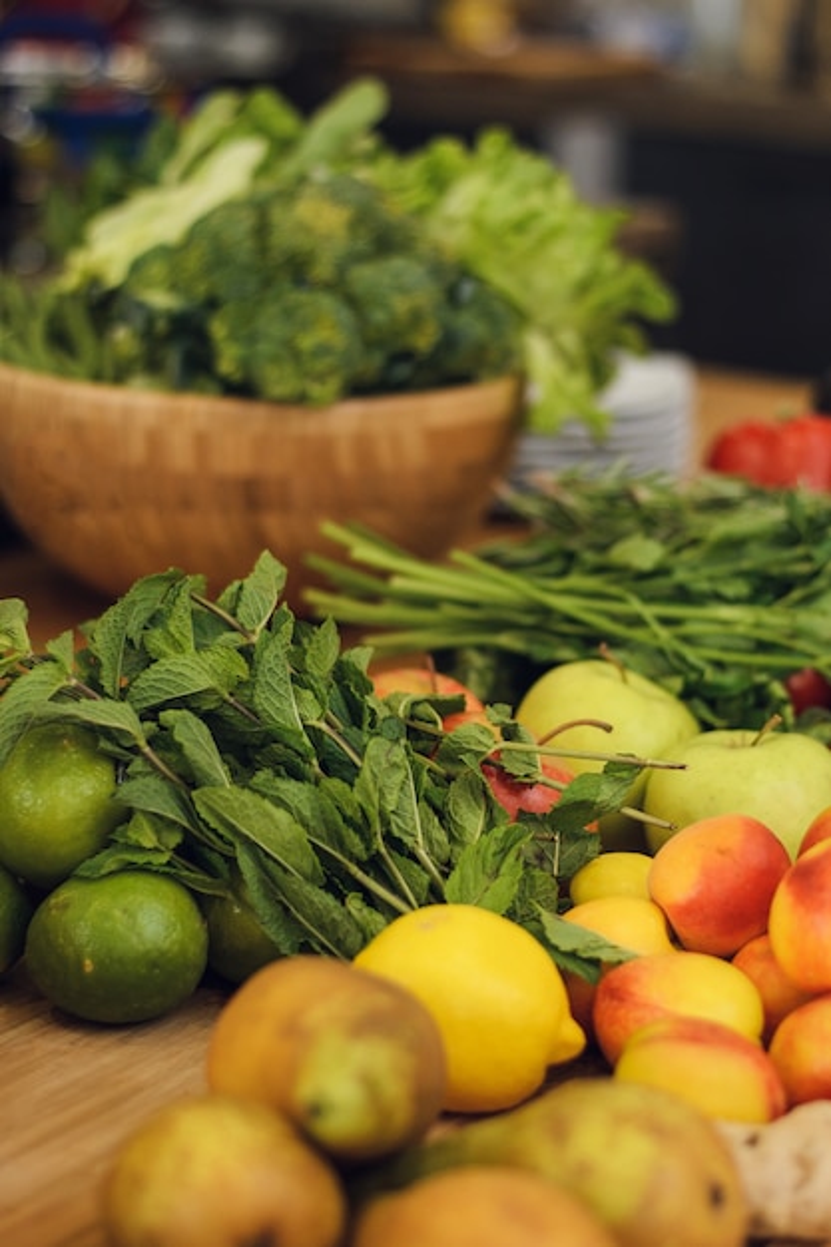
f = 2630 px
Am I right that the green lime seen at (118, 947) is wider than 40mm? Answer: yes
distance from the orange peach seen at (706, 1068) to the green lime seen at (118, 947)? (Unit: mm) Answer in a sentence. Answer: They're about 194mm apart.
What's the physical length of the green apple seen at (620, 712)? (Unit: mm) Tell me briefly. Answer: Approximately 78mm.
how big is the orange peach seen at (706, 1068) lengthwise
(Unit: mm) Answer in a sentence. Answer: I'd say 50mm.
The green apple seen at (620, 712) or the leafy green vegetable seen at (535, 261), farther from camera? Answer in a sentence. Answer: The leafy green vegetable, it's more distant.
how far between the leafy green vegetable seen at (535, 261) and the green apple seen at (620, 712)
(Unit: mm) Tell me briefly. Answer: About 428mm, straight-line.
